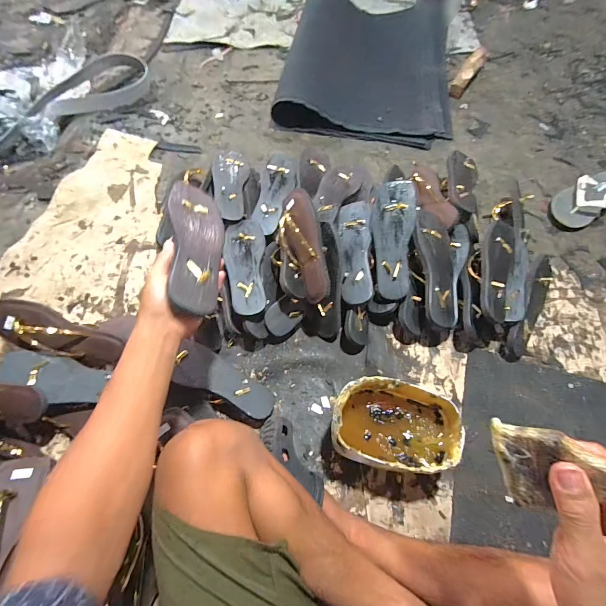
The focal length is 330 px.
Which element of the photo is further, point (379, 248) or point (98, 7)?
point (98, 7)

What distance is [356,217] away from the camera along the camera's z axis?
702 millimetres

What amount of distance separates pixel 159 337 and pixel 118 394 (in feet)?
0.239

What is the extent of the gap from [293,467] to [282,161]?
691mm

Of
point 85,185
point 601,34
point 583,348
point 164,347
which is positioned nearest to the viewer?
point 164,347

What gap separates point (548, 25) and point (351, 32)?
0.783m

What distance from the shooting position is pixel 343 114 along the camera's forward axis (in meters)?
0.972

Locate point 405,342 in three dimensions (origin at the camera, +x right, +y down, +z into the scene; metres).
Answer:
(0.214, 0.082, 0.676)

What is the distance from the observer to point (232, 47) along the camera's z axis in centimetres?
122.7

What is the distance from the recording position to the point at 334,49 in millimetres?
1087

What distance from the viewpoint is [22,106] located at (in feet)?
3.568

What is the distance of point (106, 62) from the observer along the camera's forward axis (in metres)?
1.153

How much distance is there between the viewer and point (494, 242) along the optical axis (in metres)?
0.663

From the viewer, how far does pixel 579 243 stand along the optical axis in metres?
0.799

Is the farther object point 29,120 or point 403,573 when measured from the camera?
point 29,120

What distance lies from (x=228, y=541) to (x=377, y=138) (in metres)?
1.005

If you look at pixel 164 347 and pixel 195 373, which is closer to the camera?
pixel 164 347

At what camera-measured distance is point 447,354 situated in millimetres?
664

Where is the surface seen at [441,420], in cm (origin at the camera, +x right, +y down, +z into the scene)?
(24.4, 20.7, 57.5)

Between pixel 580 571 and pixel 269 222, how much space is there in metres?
0.692

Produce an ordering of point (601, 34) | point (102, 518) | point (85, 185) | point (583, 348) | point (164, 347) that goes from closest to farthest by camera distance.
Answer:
point (102, 518)
point (164, 347)
point (583, 348)
point (85, 185)
point (601, 34)

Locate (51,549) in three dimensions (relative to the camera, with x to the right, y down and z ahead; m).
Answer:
(-0.193, 0.190, 0.250)

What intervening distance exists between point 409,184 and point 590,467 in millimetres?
540
